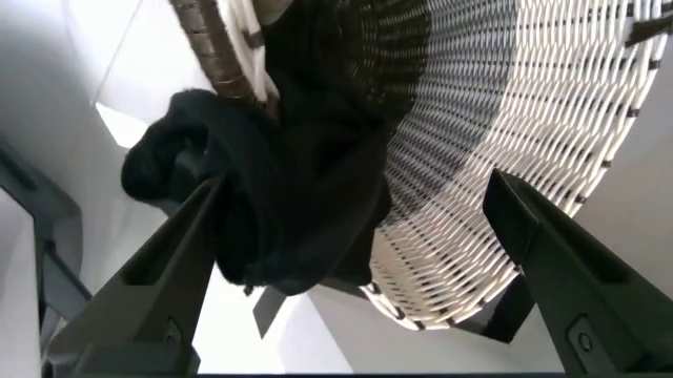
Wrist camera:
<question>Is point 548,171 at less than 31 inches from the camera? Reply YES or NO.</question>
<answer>YES</answer>
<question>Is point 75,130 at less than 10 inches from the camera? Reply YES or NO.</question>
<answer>NO</answer>
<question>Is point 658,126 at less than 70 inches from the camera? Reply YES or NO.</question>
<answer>YES</answer>
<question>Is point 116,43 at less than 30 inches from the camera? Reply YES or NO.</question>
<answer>YES</answer>
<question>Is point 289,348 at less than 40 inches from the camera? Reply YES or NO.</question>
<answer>YES</answer>
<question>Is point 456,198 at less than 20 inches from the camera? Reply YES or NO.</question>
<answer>YES</answer>
